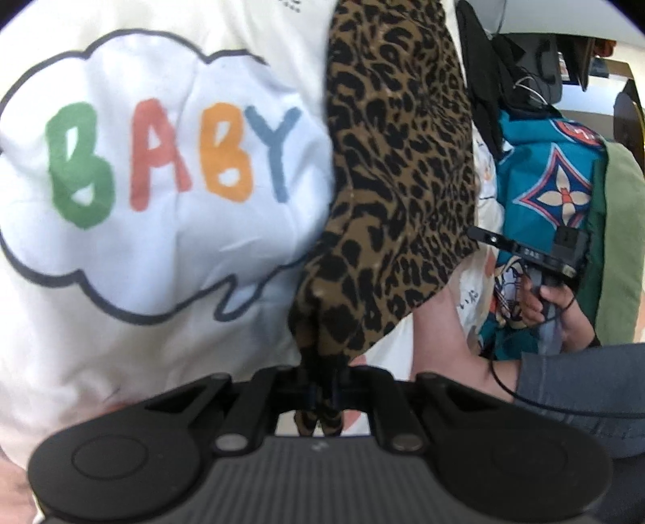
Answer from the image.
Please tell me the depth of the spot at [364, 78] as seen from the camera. Approximately 16.3 centimetres
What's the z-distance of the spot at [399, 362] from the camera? Approximately 27.3 centimetres
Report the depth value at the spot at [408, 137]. Approximately 21.4 centimetres
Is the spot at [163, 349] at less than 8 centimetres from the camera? No
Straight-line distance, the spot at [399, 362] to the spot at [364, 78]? Approximately 24.4 centimetres
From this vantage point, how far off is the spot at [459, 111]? Approximately 28.6 centimetres
